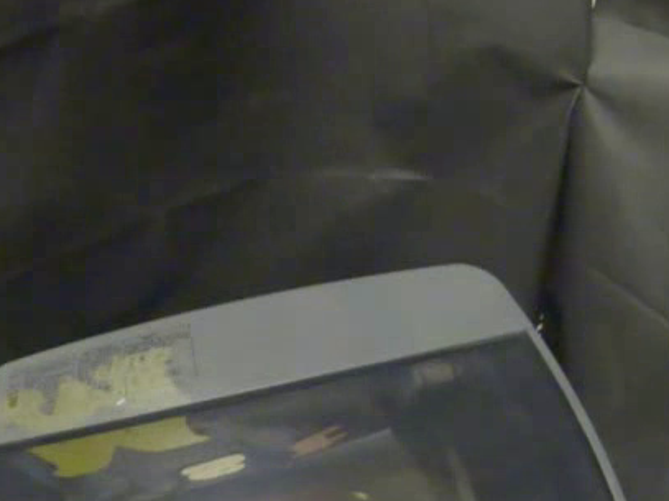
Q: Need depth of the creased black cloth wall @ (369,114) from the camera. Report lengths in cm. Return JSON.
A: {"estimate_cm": 65.3}
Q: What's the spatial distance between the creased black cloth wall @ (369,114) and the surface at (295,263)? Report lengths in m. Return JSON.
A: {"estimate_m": 0.280}
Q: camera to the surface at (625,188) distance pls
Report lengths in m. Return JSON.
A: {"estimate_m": 0.571}
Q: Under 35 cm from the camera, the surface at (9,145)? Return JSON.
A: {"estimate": false}
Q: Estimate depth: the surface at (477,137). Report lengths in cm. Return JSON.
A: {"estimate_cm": 64.1}
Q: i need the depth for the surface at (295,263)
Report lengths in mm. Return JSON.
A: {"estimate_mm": 787}
